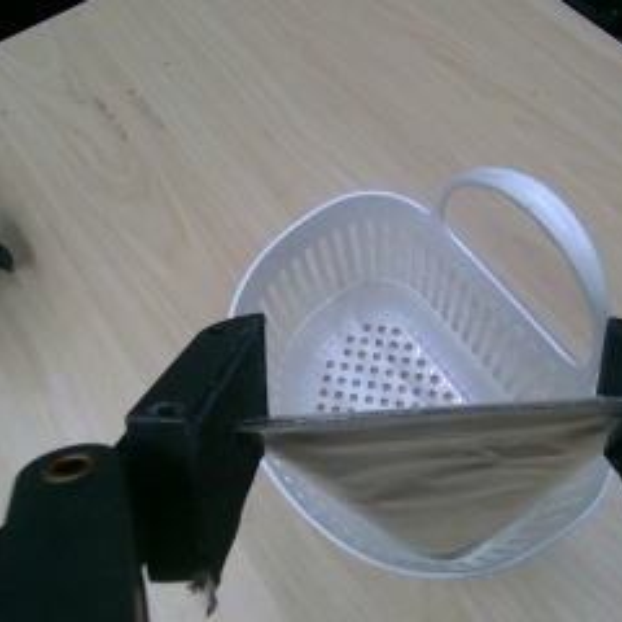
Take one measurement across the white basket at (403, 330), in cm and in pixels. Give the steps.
True span ≈ 13.9 cm
Edge pixels: (233, 301), (603, 279)
Span in the image = √((603 - 233)² + (301 - 279)²) = 371 px
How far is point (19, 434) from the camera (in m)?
0.313
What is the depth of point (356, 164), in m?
0.384
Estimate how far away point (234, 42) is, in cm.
44.0
